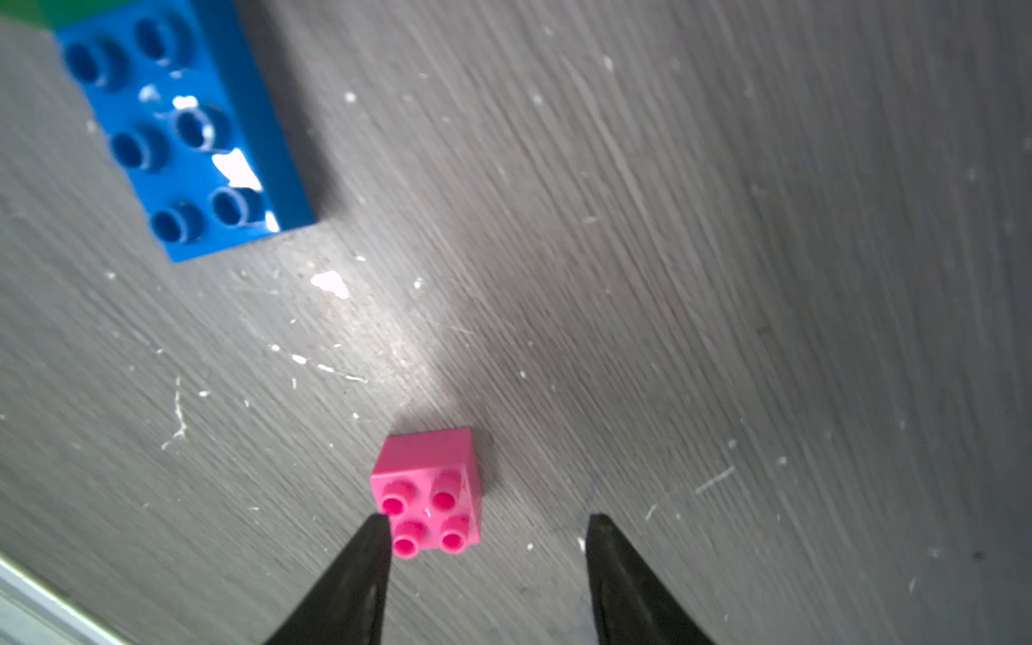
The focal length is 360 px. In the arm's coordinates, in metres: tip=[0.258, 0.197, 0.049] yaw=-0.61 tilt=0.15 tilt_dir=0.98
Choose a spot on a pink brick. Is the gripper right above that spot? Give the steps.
Pink brick: pixel (427, 491)
Where the gripper would land: (503, 438)
Gap right in the picture ≈ -0.024 m
Gap up in the picture ≈ -0.003 m
Picture right, in the arm's axes = (cos(yaw), sin(yaw)) = (cos(-0.61), sin(-0.61)) = (0.820, -0.573)
Picture up, in the arm's axes = (-sin(yaw), cos(yaw)) = (0.573, 0.820)
Move = gap right × picture right + gap up × picture up = -0.024 × (0.820, -0.573) + (-0.003) × (0.573, 0.820) = (-0.021, 0.011) m
Target = tip + move = (0.258, 0.197) + (-0.021, 0.011) = (0.237, 0.208) m
Length of the move = √((-0.021)² + 0.011²) = 0.024 m
Lined up (within 0.02 m)? 0.024 ≥ 0.02, so no
